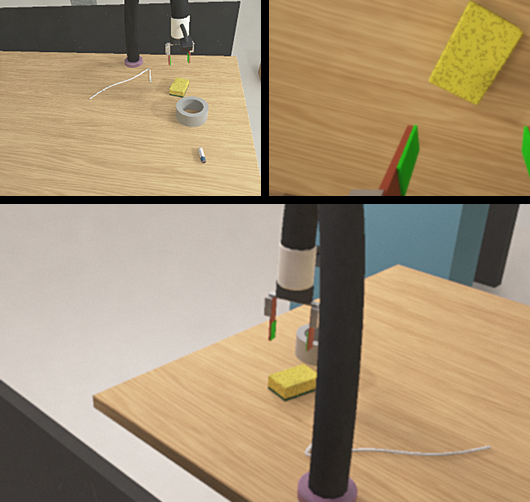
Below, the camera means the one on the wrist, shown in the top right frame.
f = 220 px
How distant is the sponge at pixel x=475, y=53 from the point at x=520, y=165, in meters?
Roughly 0.179 m.
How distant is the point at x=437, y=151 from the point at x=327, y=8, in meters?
Roughly 0.211 m.
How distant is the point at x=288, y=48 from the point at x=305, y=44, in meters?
Roughly 0.022 m.
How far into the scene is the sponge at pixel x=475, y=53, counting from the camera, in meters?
Its depth is about 0.188 m.
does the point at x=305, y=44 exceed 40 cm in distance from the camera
No
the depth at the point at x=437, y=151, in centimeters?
That's 29.6 cm.
